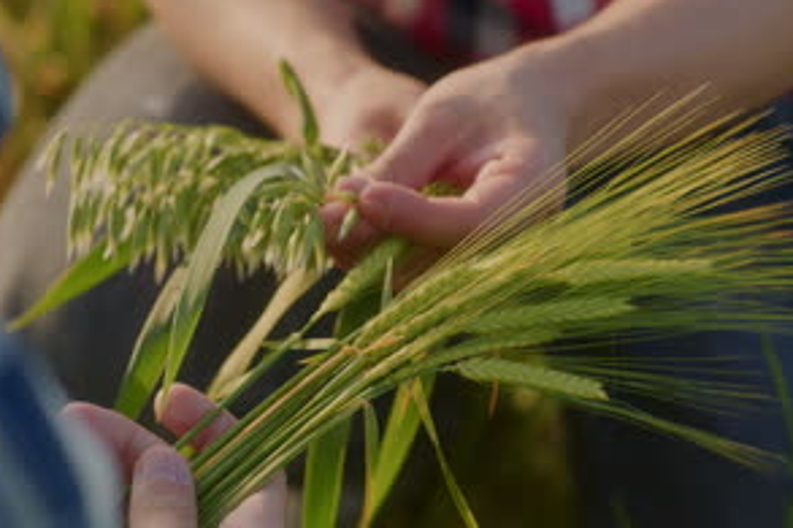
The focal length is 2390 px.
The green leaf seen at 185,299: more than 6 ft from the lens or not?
Nope.

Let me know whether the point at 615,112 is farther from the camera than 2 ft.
Yep.

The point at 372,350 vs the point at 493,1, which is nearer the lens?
The point at 372,350.

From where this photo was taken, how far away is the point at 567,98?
5 ft.

